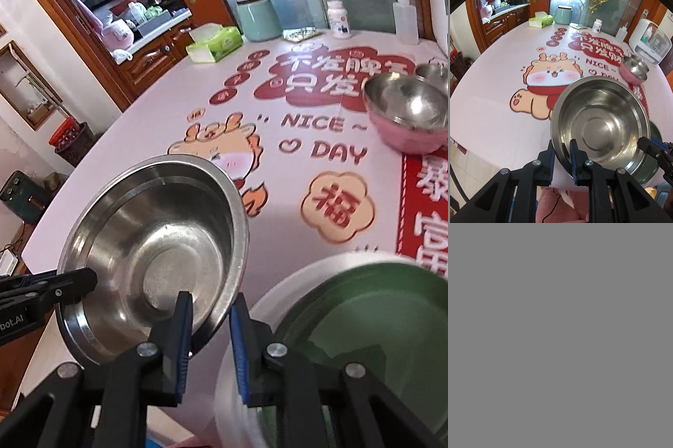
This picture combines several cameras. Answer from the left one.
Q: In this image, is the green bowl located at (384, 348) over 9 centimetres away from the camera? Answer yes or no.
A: Yes
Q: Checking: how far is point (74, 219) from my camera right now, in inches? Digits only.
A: 16.7
